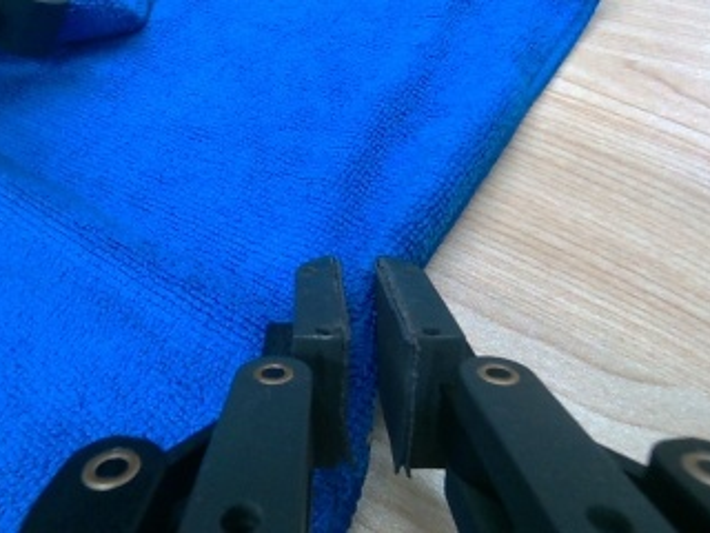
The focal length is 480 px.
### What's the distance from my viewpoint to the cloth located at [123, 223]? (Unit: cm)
11.9 cm.

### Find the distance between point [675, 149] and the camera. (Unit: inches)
5.5 in.

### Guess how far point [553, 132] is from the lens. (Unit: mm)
145 mm.

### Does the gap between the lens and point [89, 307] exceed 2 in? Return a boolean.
True

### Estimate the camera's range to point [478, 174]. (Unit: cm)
12.6 cm.

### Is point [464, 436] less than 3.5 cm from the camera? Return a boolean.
False

